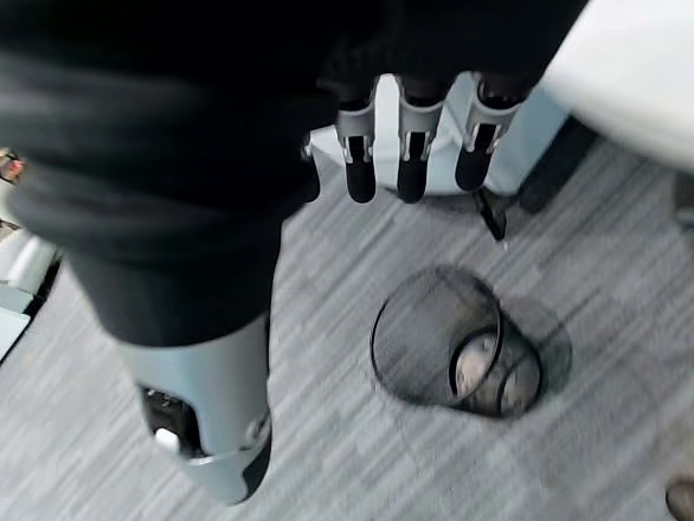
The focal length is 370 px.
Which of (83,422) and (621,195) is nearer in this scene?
(621,195)

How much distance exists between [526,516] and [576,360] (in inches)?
10.62

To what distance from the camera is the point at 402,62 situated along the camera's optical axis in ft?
0.20

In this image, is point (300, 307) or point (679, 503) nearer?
point (679, 503)

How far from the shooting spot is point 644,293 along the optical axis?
630mm

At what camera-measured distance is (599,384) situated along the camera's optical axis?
611mm

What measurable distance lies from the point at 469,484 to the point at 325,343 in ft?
1.60

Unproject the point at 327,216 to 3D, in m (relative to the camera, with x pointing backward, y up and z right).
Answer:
(-1.320, 0.158, -0.067)

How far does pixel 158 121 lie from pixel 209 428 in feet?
0.17

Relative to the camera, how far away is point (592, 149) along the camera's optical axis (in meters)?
0.81

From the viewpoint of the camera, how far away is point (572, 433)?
605 mm

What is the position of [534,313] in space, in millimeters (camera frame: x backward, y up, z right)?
(-722, -102, 365)

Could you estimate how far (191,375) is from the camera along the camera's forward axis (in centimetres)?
6.0

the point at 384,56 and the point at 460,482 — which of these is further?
the point at 460,482

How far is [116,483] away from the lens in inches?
53.04

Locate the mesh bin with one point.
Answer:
(447,346)

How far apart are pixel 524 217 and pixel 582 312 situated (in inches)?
9.71

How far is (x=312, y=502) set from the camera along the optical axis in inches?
32.76
